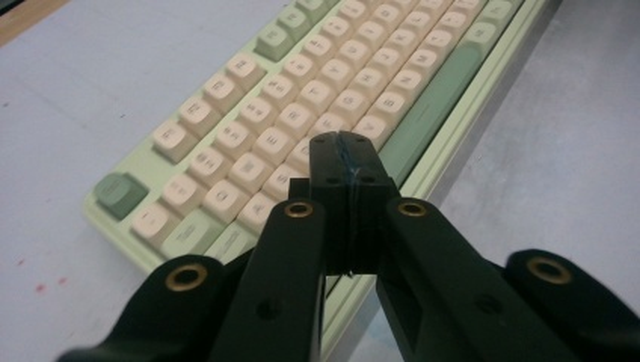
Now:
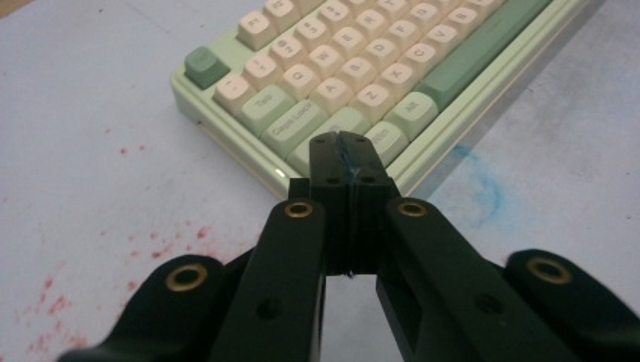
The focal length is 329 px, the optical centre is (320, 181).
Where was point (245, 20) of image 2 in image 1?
[158, 132]
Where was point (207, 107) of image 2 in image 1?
[125, 242]
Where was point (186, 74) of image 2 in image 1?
[99, 202]
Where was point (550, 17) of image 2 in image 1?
[477, 91]
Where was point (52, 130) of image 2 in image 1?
out of view
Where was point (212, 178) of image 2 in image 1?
hidden
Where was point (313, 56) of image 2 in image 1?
[237, 168]
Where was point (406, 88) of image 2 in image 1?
hidden
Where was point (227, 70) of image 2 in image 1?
[145, 192]
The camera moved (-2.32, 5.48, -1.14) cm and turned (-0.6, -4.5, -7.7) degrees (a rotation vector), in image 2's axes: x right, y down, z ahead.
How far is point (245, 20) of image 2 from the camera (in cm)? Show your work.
In image 1: (158, 132)
Lens distortion: small
Corrected for the turn = (158, 132) rotated by (0.6, 4.5, 7.7) degrees = (197, 111)
Shift in y = 111 - 20 = 91 px
Pixels from centre = 111 - 181 = -70 px
Depth = (focal length * move down - pixels from centre * move ahead) / shift = (329 * 5.48 - (-70) * (-1.14)) / 91 = (1802.92 - 79.8) / 91 = 1723.12 / 91 = 18.9 cm
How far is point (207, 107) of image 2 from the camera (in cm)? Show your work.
In image 1: (125, 242)
Lens distortion: small
Corrected for the turn = (125, 242) rotated by (0.6, 4.5, 7.7) degrees = (153, 212)
Shift in y = 212 - 107 = 105 px
Pixels from centre = 212 - 181 = 31 px
Depth = (focal length * move down - pixels from centre * move ahead) / shift = (329 * 5.48 - 31 * (-1.14)) / 105 = (1802.92 - (-35.34)) / 105 = 1838.26 / 105 = 17.5 cm
